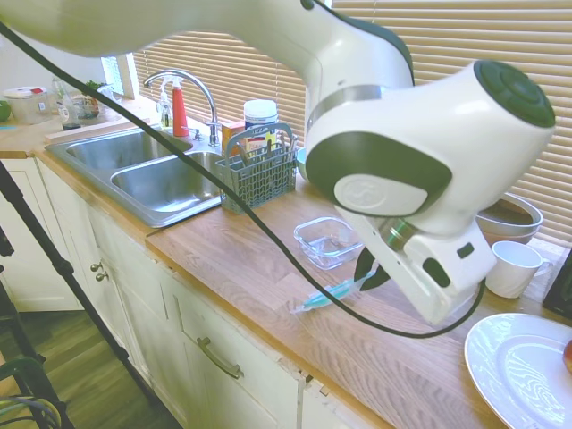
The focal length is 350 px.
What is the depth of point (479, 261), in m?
0.334
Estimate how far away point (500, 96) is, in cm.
22.5
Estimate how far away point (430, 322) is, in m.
0.389
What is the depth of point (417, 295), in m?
0.391
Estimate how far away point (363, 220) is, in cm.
42.7
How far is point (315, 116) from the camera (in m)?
0.285
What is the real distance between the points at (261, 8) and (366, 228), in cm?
26.3
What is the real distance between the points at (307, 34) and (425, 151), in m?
0.146
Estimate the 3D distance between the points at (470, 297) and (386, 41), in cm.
25.9
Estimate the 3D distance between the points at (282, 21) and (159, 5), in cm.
11.7
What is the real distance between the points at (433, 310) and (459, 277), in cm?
7.2
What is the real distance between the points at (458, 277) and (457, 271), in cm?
0.6
